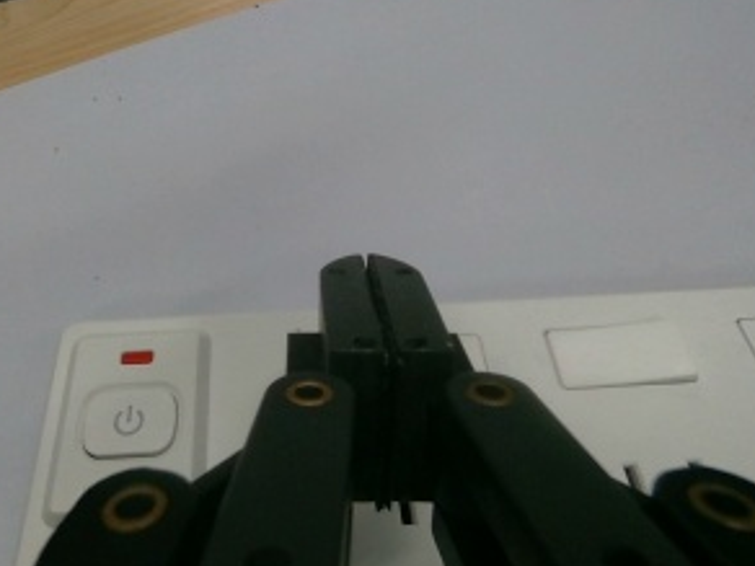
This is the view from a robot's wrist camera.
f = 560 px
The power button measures 0.018 m across.
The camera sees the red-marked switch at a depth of 0.116 m.
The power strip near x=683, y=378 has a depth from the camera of 0.117 m.
